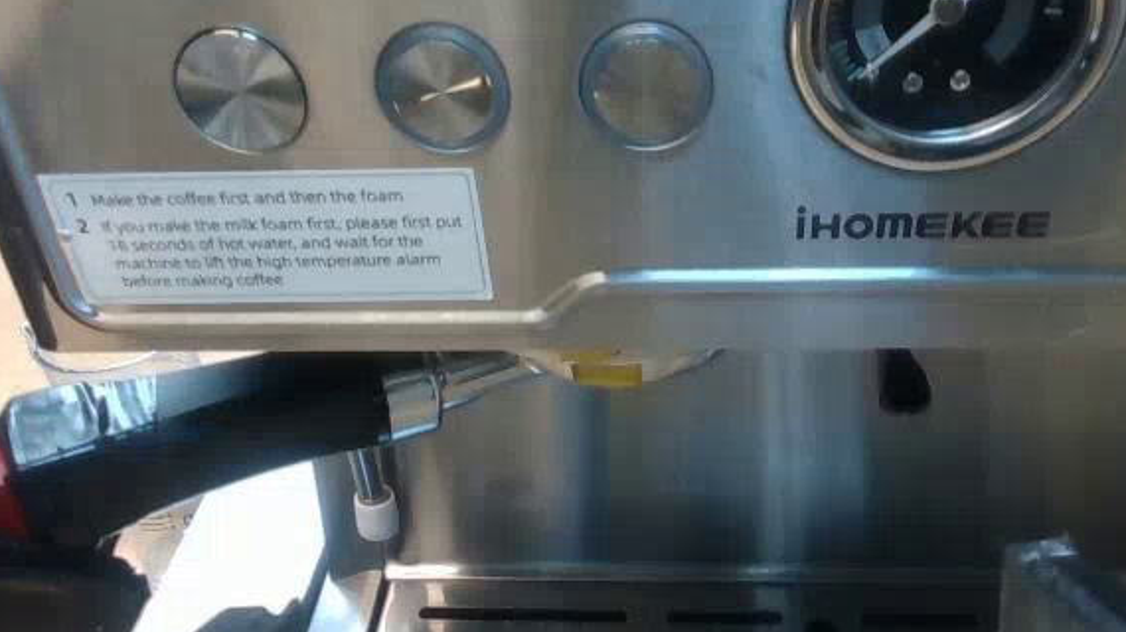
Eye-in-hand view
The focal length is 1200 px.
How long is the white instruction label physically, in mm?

70

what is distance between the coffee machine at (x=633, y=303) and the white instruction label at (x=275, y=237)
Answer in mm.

60

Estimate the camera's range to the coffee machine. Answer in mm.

204

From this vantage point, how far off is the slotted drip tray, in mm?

386

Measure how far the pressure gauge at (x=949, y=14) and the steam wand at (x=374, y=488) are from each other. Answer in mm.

253

